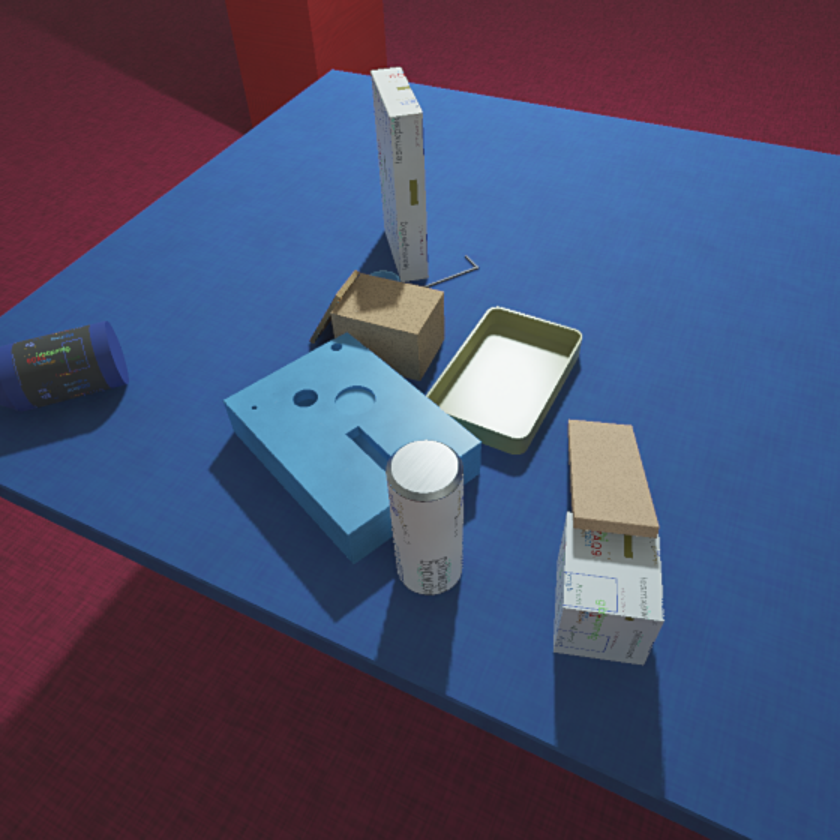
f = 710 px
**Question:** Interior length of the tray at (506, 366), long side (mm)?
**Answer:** about 160mm

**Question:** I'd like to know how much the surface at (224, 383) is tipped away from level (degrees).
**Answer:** about 0°

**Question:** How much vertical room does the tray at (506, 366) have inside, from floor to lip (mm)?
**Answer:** about 22mm

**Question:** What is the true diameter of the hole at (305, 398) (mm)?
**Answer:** about 23mm

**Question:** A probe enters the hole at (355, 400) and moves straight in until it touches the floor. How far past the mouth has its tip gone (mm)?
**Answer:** about 5mm

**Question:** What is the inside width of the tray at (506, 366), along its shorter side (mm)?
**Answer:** about 101mm

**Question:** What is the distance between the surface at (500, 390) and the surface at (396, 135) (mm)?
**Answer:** about 274mm

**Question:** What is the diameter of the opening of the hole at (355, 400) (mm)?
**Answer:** about 38mm

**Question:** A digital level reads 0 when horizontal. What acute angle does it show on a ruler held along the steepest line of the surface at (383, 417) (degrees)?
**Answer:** about 0°

